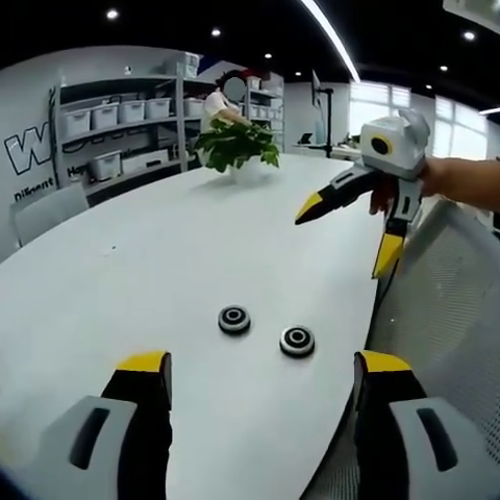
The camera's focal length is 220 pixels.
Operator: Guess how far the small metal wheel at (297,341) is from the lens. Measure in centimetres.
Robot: 25.1 cm
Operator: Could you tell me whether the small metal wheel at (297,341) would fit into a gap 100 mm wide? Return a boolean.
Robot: True
